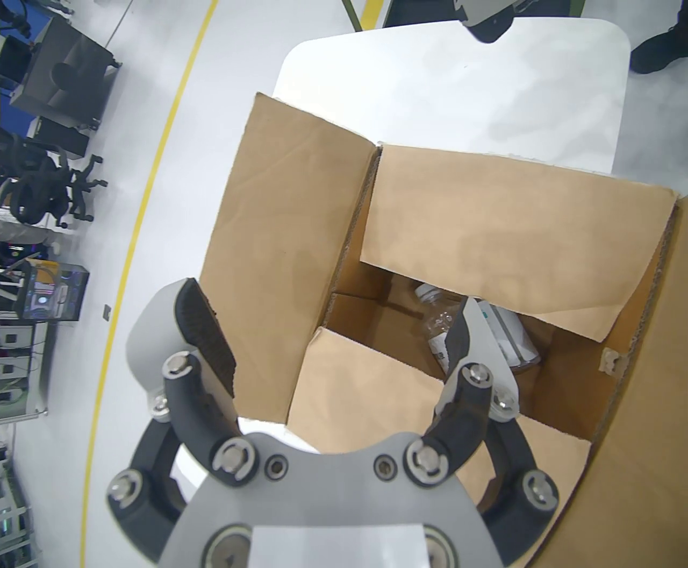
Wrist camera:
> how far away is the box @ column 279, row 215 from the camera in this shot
Roughly 25.0 cm
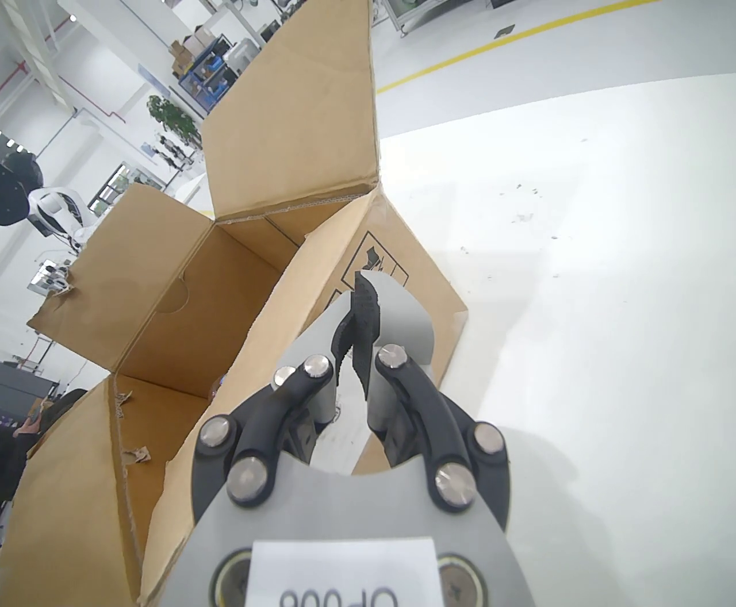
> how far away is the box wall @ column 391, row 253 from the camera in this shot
Roughly 17.1 cm
